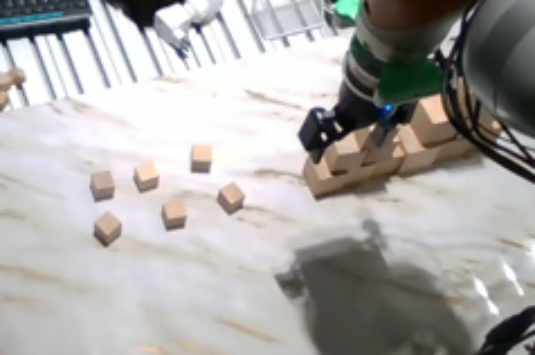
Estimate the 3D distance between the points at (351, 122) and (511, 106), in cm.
40.0
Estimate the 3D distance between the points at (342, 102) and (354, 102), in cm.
2.3
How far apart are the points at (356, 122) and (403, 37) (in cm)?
19.6
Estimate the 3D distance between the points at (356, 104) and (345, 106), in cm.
2.3
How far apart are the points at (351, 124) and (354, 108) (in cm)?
4.1
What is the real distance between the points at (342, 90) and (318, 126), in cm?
5.2
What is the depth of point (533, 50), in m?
0.834
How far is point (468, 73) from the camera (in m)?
0.907
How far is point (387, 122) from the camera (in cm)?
127.5
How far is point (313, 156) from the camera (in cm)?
130.9
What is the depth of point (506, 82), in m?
0.855
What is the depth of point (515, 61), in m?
0.845
